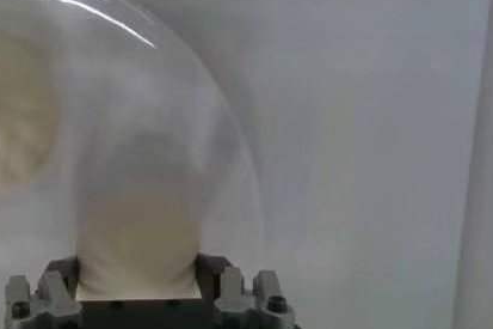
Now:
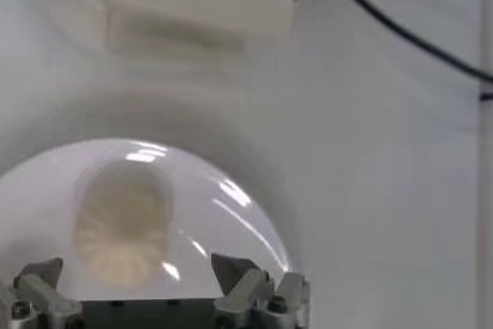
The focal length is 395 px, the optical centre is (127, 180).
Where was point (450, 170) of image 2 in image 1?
[456, 26]
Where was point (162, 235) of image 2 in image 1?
[42, 109]
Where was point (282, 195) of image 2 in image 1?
[233, 58]
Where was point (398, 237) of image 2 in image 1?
[384, 119]
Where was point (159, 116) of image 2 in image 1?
out of view
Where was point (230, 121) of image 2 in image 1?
out of view
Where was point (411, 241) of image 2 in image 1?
[399, 123]
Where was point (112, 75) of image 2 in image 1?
out of view
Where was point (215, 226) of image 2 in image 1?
[133, 101]
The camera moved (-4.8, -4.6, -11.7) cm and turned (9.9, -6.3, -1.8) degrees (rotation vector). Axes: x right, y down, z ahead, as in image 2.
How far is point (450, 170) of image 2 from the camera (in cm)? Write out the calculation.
In image 1: (456, 26)
Lens distortion: small
With the camera's turn undone = (456, 26) rotated by (-9.9, 6.3, 1.8) degrees = (521, 100)
Disparity in x = 521 - 450 = 71 px
Pixels from centre = 521 - 127 = 394 px
Depth = (focal length * move right - pixels from centre * move ahead) / disparity = (395 * (-4.8) - 394 * (-11.7)) / 71 = (-1896 - (-4609.8)) / 71 = 2713.8 / 71 = 38.2 cm
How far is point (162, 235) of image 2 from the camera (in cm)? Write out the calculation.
In image 1: (42, 109)
Lens distortion: small
With the camera's turn undone = (42, 109) rotated by (-9.9, 6.3, 1.8) degrees = (89, 177)
Disparity in x = 89 - 162 = -73 px
Pixels from centre = 89 - 127 = -38 px
Depth = (focal length * move right - pixels from centre * move ahead) / disparity = (395 * (-4.8) - (-38) * (-11.7)) / (-73) = (-1896 - 444.6) / (-73) = -2340.6 / (-73) = 32.1 cm
